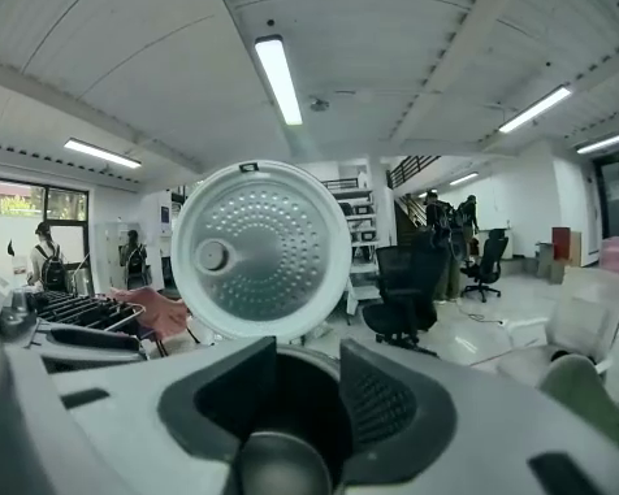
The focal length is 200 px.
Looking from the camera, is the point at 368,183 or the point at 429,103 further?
the point at 368,183

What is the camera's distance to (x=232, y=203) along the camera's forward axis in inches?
10.95

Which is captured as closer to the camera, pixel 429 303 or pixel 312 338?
pixel 429 303

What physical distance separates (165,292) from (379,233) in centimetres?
463.7

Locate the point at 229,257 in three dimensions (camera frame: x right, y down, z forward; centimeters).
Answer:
(-11.8, 1.6, 27.7)

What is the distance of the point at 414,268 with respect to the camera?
5.408ft

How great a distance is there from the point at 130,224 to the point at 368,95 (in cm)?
493.4

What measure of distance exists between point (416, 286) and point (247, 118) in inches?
110.35

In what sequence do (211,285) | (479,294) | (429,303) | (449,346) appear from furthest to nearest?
1. (479,294)
2. (449,346)
3. (429,303)
4. (211,285)

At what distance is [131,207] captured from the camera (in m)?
3.323

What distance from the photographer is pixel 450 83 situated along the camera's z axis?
1641 millimetres

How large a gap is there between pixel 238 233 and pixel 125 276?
3914 millimetres

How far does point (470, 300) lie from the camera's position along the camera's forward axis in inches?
98.53

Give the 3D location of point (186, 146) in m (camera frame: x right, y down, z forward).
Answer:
(-2.018, -1.673, 2.699)

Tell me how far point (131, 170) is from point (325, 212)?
15.258 ft

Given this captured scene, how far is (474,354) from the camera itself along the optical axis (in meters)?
1.412

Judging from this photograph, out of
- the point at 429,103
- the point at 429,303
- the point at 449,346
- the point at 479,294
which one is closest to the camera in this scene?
the point at 429,303

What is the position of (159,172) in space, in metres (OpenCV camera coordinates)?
(-3.038, -1.529, 3.246)

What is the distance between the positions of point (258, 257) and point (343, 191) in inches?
120.24

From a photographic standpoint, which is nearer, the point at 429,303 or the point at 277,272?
the point at 277,272

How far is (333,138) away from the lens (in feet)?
10.404

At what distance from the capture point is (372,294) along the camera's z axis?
3.042 metres

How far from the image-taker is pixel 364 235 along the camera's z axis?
123.25 inches
